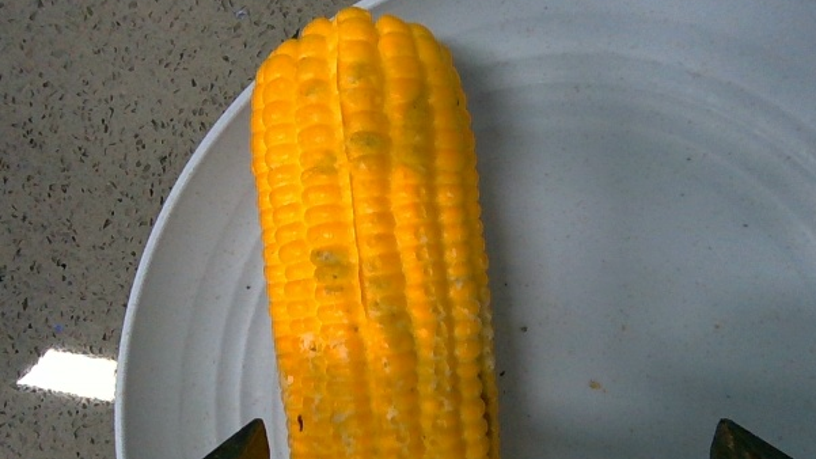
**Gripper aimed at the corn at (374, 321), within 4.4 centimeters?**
yes

